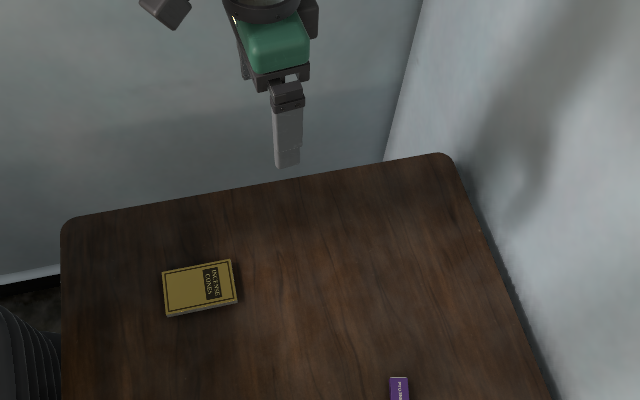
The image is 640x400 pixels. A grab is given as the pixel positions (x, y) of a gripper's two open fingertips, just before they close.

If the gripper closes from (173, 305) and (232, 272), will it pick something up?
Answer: No

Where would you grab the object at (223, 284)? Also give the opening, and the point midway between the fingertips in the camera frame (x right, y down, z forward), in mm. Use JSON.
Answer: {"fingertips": [[196, 260], [204, 317]], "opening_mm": 85, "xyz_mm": [-165, 122, 753]}

